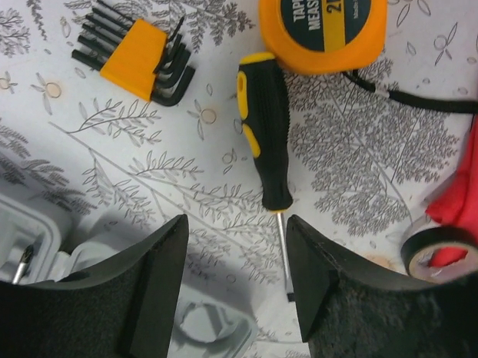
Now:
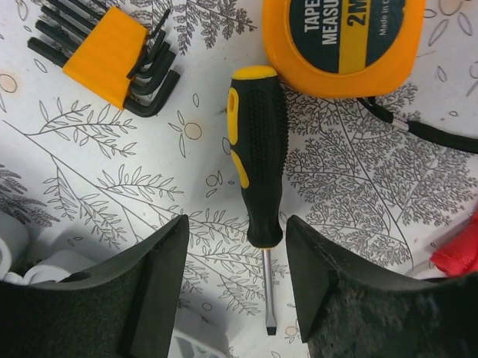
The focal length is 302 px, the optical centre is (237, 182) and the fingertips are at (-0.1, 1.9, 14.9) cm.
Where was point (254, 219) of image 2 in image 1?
[267, 185]
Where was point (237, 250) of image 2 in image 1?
[254, 221]
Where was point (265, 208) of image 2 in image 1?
[276, 173]
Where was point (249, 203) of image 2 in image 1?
[261, 171]
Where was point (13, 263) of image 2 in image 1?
[61, 244]
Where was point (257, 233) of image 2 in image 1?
[271, 198]
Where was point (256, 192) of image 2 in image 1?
[267, 158]
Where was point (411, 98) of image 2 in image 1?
[389, 71]
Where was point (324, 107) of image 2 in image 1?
[317, 85]
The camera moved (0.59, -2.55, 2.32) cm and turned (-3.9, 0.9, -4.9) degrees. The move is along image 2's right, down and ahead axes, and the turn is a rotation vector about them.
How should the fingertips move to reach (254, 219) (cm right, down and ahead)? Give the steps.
Same point in image 1: (267, 185)
Lens distortion: small
With the camera's turn undone = (267, 185) rotated by (3.9, -0.9, 4.9) degrees = (263, 167)
Parallax in y = 167 − 219 = -52 px
Pixels from centre = 167 − 182 = -15 px
Depth = (focal length × move down − pixels from centre × move ahead) / parallax = (302 × (-2.55) − (-15) × 2.32) / (-52) = (-770.1 − (-34.8)) / (-52) = -735.3 / (-52) = 14.1 cm
Right of the camera = (x − centre x) × depth / focal length = (254 − 237) × 14.1 / 302 = 0.8 cm
Down from the camera = (y − centre y) × depth / focal length = (219 − 182) × 14.1 / 302 = 1.7 cm
From the fingertips = (right, down, depth) − fingertips = (0.8, 1.7, 14.1) − (-0.1, 1.9, 14.9) = (0.9, -0.2, -0.8) cm
Between the fingers? yes
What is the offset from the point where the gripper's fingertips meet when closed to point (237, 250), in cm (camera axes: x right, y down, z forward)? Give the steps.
Same point in image 1: (254, 221)
Lens distortion: small
With the camera's turn undone = (254, 221) rotated by (3.9, -0.9, 4.9) degrees = (247, 201)
Parallax in y = 201 − 250 = -49 px
Pixels from centre = 201 − 182 = 19 px
Depth = (focal length × move down − pixels from centre × move ahead) / parallax = (302 × (-2.55) − 19 × 2.32) / (-49) = (-770.1 − 44.08) / (-49) = -814.18 / (-49) = 16.6 cm
Right of the camera = (x − centre x) × depth / focal length = (237 − 237) × 16.6 / 302 = 0.0 cm
Down from the camera = (y − centre y) × depth / focal length = (250 − 182) × 16.6 / 302 = 3.7 cm
From the fingertips = (right, down, depth) − fingertips = (0.0, 3.7, 16.6) − (-0.1, 1.9, 14.9) = (0.1, 1.8, 1.7) cm
Between the fingers? no
